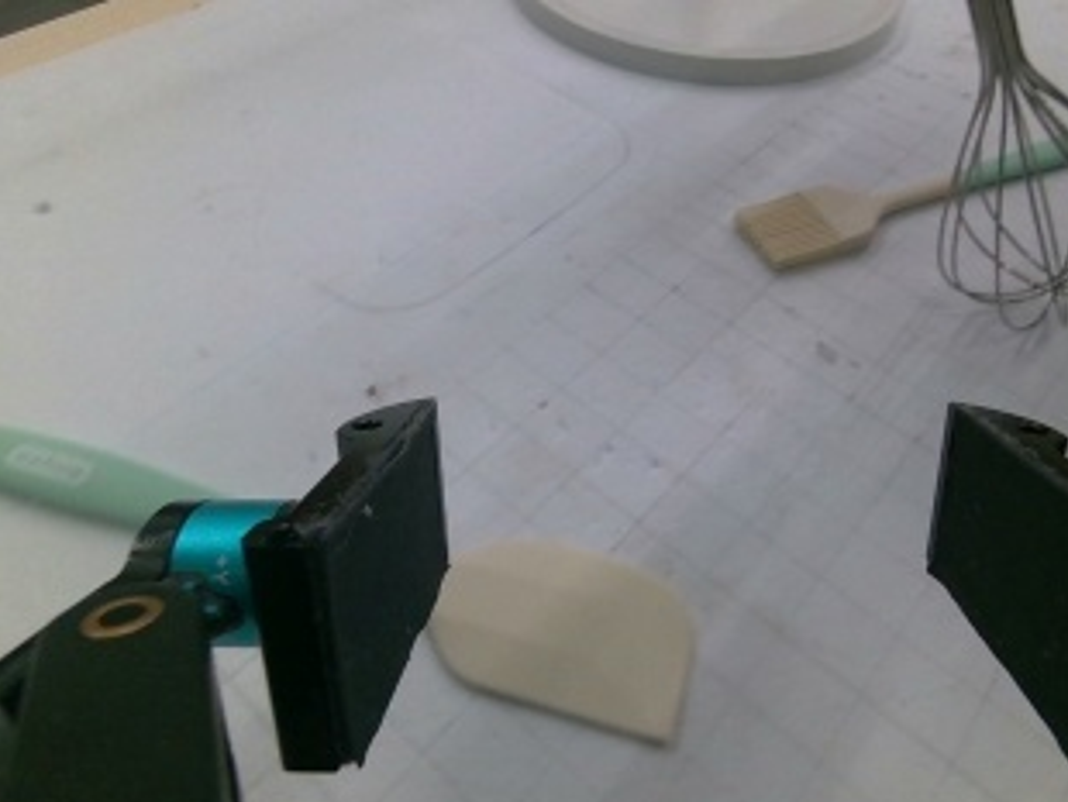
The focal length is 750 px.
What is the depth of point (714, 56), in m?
0.33
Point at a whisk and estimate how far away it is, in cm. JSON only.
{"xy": [1035, 232], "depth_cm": 29.2}
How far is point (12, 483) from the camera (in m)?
0.20
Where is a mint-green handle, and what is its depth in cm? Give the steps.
Pixel: (36, 466)
Edge pixels: (66, 511), (85, 444)
Span in pixels = √((85 - 66)² + (511 - 444)²) = 70 px
Physical span ≈ 1.9 cm
Depth = focal length × physical span / span in pixels = 750 × 1.9 / 70 = 20.4 cm
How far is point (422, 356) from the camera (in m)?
0.24
